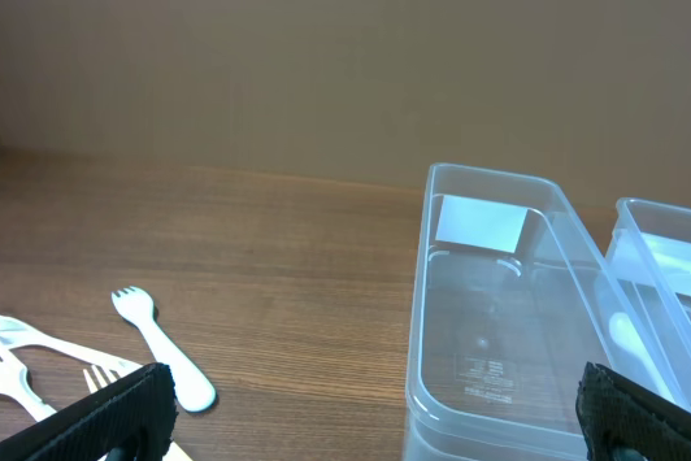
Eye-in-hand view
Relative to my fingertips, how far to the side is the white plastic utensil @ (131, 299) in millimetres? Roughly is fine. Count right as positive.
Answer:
-207
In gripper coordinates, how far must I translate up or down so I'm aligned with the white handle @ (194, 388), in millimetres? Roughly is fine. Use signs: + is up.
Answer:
-145
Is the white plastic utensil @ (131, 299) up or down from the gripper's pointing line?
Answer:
down
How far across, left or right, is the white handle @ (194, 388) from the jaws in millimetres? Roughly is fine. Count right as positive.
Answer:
-124
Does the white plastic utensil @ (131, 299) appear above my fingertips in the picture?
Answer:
yes
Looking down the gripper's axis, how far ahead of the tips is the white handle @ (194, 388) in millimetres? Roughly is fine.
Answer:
136
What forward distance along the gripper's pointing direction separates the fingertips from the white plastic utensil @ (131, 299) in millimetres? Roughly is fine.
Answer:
220
